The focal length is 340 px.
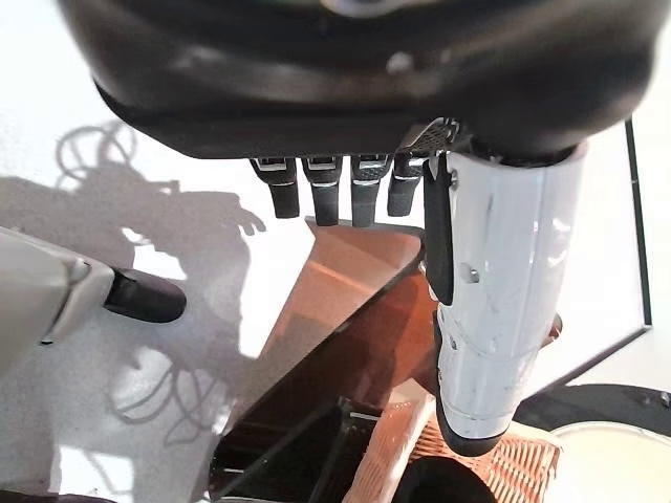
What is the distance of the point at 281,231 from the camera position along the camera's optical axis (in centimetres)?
58.6

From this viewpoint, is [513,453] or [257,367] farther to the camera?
[257,367]

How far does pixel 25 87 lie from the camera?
432 millimetres

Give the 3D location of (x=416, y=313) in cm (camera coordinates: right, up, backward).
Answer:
(14.8, -13.9, -70.4)

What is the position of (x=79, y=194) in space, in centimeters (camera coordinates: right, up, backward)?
(-35.4, 7.0, -45.1)

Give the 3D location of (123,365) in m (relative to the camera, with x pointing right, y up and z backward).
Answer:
(-0.304, -0.162, -0.464)

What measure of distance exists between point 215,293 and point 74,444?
0.251 metres

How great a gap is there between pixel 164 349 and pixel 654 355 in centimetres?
150.7

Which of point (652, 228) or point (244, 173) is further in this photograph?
point (652, 228)

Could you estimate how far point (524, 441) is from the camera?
1.184 feet

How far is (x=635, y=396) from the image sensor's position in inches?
17.73

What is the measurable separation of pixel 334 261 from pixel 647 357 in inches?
48.17

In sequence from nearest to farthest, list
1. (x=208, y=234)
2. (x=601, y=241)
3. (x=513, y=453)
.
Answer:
1. (x=513, y=453)
2. (x=208, y=234)
3. (x=601, y=241)

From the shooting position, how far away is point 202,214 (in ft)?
1.718

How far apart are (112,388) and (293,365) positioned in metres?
0.257

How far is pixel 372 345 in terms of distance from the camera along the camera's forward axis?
0.650 m

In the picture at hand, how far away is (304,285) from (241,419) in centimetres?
22.6

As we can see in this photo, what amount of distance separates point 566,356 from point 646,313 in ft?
1.821

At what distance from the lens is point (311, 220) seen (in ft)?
2.020

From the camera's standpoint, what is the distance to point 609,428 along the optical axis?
0.403 metres

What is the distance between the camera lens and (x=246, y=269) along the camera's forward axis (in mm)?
553

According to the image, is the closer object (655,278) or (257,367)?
(257,367)

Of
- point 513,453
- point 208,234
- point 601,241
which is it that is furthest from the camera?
point 601,241
